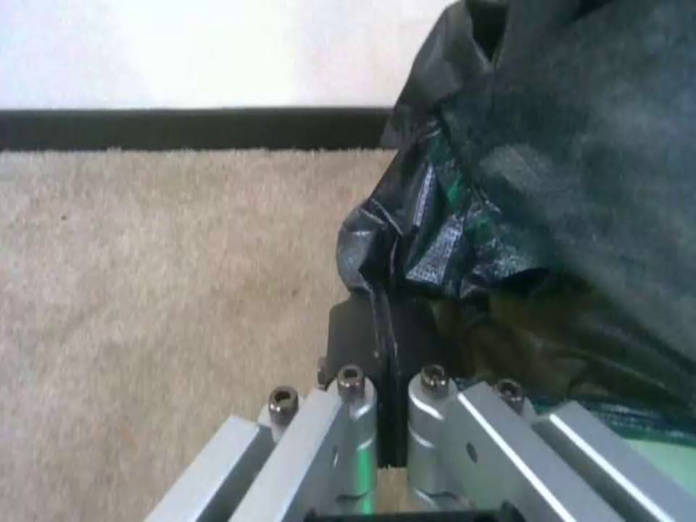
Camera-to-spot at pixel <309, 99> range? 48.7 centimetres
How far into the scene is the spot at pixel <201, 192>, counting from the camera? 48.3 centimetres
Compute the norm of the vector from the spot at pixel <147, 205> to the spot at pixel <309, 99>. 24.1 centimetres
From this vantage point, how far off is the spot at pixel <147, 205>? 46.7 centimetres
Is the camera closer to the spot at pixel <39, 52> than to the spot at pixel <115, 414>? Reply YES or NO. NO
Could you estimate how far the spot at pixel <32, 345> is from the camera? 36.5 centimetres
What's the distance from my viewpoint to the spot at pixel <48, 481>? 30.6 centimetres
